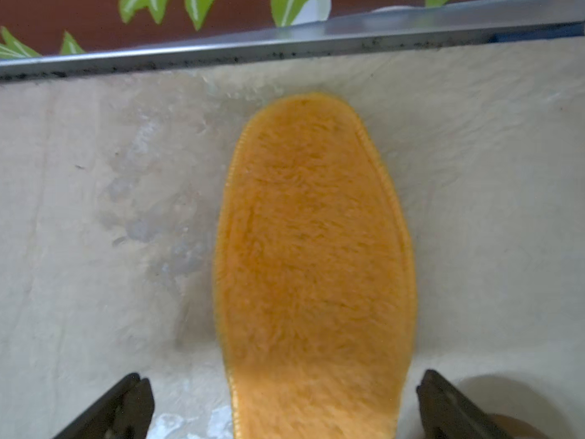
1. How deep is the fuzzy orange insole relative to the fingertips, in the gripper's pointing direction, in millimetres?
about 36 millimeters
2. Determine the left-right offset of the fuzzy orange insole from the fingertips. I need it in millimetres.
9 millimeters right
